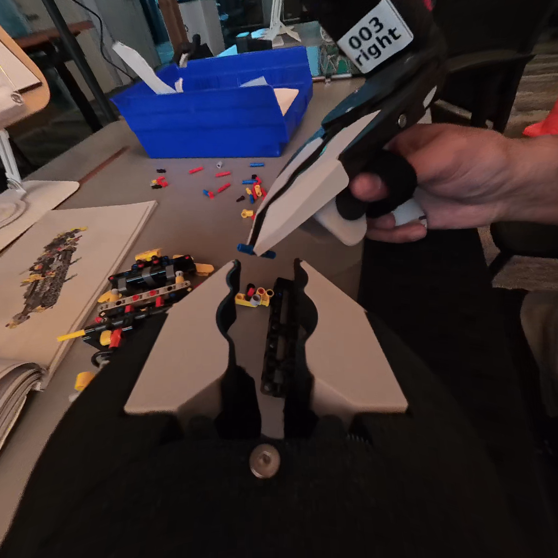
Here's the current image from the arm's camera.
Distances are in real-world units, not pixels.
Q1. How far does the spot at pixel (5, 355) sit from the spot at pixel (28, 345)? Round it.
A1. 2 cm

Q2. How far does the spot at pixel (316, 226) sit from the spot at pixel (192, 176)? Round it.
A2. 32 cm

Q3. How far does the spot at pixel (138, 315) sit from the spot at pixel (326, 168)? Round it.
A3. 17 cm

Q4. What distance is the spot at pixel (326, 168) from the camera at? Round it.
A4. 13 cm

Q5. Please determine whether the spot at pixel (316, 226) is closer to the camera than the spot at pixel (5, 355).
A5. yes

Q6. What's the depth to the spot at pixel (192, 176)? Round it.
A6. 42 cm

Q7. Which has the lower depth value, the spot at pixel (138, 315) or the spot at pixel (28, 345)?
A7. the spot at pixel (138, 315)

